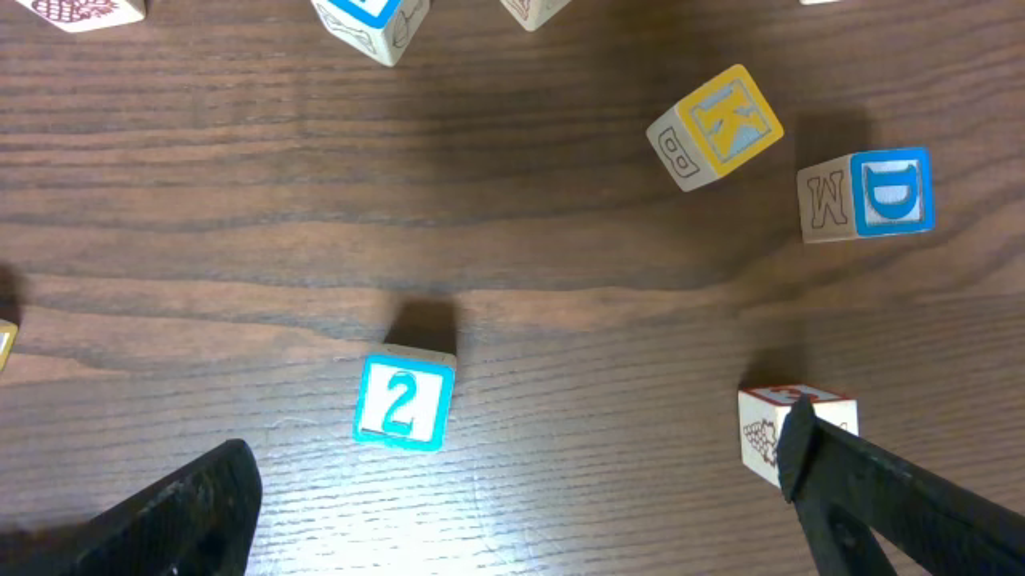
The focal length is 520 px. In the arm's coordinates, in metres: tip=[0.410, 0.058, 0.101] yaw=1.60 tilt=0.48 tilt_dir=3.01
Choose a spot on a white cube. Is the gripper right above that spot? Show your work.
White cube: at (763, 402)
Going straight down, the gripper lands at: (484, 389)
Gap right in the image ≈ 0.101 m
Gap up in the image ≈ -0.002 m
Image right, in the arm's axes = (cos(yaw), sin(yaw)) = (cos(1.60), sin(1.60)) = (-0.029, 1.000)
Image up, in the arm's axes = (-sin(yaw), cos(yaw)) = (-1.000, -0.029)
Move = gap right · image right + gap up · image up = 0.101 · (-0.029, 1.000) + (-0.002) · (-1.000, -0.029) = (-0.001, 0.101) m
Target = tip + move = (0.410, 0.058) + (-0.001, 0.101) = (0.409, 0.159) m
Length of the move = √((-0.001)² + 0.101²) = 0.101 m
Lined up (within 0.02 m)? 0.101 ≥ 0.02, so no
